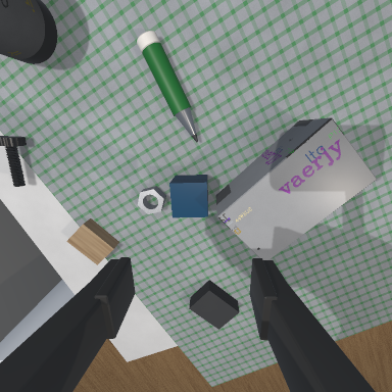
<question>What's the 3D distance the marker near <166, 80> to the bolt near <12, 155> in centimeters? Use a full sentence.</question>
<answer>The marker near <166, 80> and the bolt near <12, 155> sit about 17.1 cm from each other.</answer>
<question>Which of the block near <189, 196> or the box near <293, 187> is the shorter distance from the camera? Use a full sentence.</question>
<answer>Of the block near <189, 196> and the box near <293, 187>, the camera is closer to the box.</answer>
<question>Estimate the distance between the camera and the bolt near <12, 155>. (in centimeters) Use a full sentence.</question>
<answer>The estimated depth of the bolt near <12, 155> from the camera is 22.1 cm.</answer>
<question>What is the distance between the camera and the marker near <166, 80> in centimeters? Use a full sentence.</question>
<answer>The camera is separated from the marker near <166, 80> by 18.5 cm.</answer>
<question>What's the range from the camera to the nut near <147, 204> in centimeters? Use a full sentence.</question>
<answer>Seen from the camera, the nut near <147, 204> lies at a depth of 23.6 cm.</answer>
